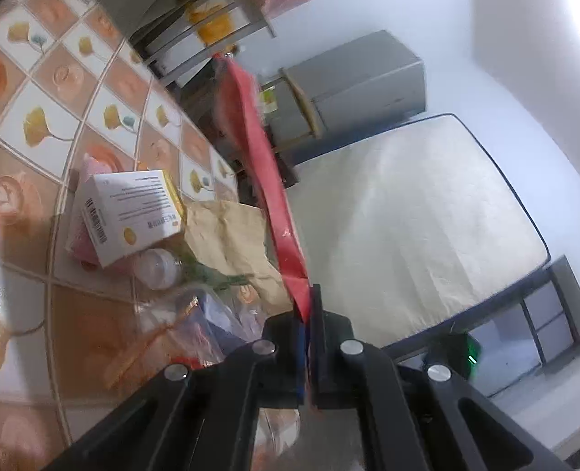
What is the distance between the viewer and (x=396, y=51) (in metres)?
1.749

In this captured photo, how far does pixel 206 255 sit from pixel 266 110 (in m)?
1.817

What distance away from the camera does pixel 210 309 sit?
307 millimetres

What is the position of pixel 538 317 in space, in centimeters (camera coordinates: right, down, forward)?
(271.3, 95.2, 208.4)

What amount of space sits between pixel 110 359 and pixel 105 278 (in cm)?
8.0

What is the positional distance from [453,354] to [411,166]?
6.244 feet

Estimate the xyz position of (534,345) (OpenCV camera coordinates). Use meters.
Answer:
(2.886, 1.382, 2.199)

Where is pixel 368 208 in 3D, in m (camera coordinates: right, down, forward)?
(0.534, -0.184, 1.861)

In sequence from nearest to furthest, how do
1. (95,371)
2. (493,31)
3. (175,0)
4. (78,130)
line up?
(95,371)
(78,130)
(175,0)
(493,31)

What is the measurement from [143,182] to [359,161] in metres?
1.963

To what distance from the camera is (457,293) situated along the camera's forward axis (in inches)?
58.73

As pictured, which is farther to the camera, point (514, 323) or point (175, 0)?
point (514, 323)

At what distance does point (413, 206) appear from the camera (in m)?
1.780

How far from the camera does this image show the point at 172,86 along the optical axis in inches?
58.99

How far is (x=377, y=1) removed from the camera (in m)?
1.624

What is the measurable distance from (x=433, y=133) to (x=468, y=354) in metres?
2.193

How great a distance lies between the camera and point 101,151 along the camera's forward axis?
0.917 ft

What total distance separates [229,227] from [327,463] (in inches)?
69.35

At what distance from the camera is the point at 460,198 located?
170.6cm

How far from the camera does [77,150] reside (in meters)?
0.240

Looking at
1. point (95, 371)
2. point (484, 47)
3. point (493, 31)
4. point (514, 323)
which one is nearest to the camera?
point (95, 371)

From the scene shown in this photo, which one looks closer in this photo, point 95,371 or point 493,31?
point 95,371

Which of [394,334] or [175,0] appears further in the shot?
[394,334]
